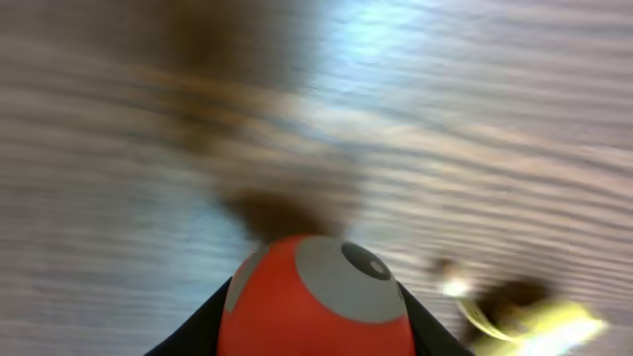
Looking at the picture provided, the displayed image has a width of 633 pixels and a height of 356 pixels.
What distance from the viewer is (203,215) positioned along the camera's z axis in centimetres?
10.3

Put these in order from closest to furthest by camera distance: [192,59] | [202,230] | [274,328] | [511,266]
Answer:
[274,328] → [192,59] → [202,230] → [511,266]

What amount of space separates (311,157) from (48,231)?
0.084 metres

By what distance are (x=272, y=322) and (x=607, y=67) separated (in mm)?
127

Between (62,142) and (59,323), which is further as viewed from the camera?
(59,323)

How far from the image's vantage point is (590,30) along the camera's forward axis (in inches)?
3.80

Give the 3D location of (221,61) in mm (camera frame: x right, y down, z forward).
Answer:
(-26, -31, 86)

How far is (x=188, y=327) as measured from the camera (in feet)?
0.210

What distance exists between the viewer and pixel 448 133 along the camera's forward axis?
0.340ft

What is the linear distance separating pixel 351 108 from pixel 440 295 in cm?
8.9

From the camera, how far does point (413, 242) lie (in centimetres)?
12.0

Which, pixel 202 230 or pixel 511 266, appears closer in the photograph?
pixel 202 230

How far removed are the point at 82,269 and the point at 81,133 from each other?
47 millimetres

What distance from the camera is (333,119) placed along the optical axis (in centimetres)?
9.7

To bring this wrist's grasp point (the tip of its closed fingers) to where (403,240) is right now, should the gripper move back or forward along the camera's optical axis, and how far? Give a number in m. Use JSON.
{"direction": "forward", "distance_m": 0.024}

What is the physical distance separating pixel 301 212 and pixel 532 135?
3.26 inches

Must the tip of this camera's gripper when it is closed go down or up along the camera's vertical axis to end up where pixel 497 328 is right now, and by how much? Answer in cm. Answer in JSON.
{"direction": "down", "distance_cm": 2.8}

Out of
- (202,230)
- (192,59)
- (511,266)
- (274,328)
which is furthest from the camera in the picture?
(511,266)

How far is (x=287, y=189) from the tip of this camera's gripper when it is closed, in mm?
33

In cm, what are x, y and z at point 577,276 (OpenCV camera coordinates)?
(11.5, 4.3, 14.0)

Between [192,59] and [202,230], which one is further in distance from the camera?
[202,230]

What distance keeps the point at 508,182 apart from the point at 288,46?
0.090 metres

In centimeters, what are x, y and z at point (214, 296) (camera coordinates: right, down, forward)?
(-2.6, 2.9, 7.9)

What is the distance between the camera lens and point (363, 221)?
0.370 ft

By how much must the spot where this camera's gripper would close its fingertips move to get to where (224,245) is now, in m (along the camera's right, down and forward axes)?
(-0.031, -0.011, 0.014)

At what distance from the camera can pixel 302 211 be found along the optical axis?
10.8 centimetres

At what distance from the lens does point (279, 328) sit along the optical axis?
0.210 feet
